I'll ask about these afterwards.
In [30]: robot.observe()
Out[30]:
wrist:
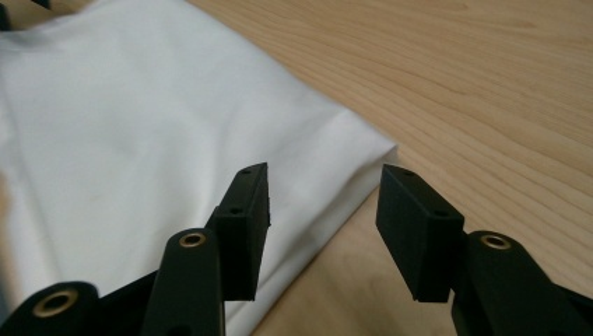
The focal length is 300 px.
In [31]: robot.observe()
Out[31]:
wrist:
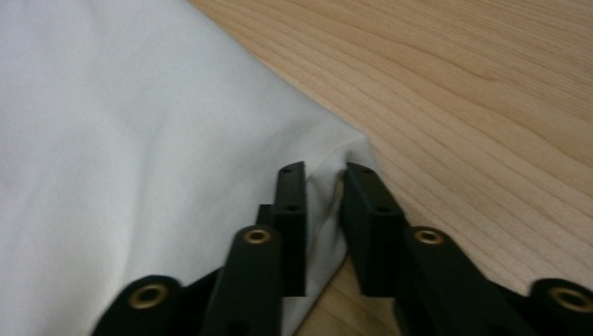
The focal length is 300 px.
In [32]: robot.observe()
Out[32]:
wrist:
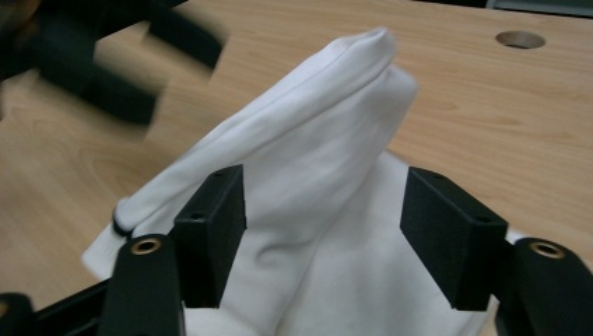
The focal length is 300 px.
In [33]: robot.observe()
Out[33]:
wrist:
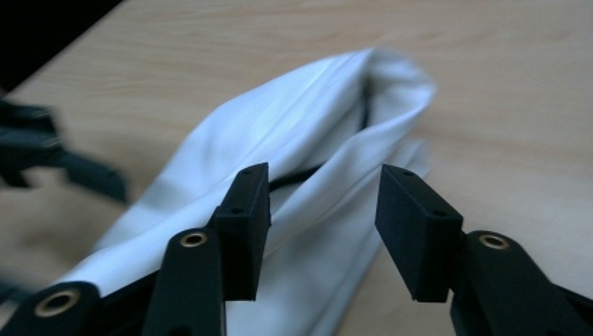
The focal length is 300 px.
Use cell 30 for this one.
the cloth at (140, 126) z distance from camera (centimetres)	20.3
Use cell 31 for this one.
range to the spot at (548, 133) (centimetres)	11.9
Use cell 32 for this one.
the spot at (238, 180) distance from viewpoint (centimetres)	9.3
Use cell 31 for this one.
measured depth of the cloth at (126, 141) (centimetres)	11.9
